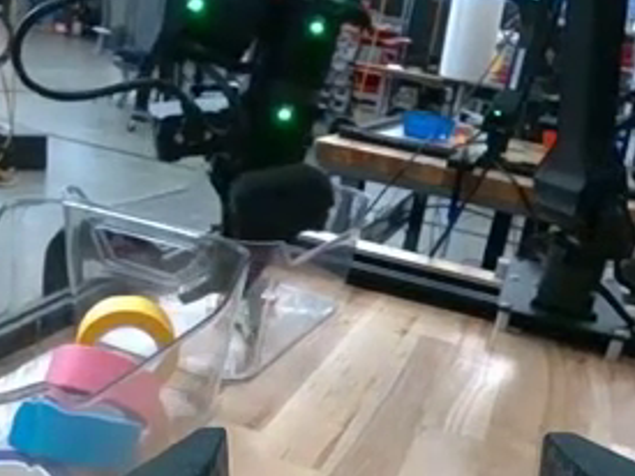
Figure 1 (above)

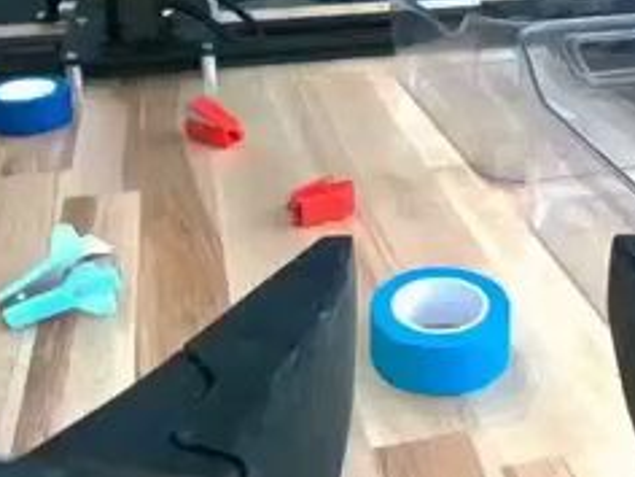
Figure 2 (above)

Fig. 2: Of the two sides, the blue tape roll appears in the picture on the right.
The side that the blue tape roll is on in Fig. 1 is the left.
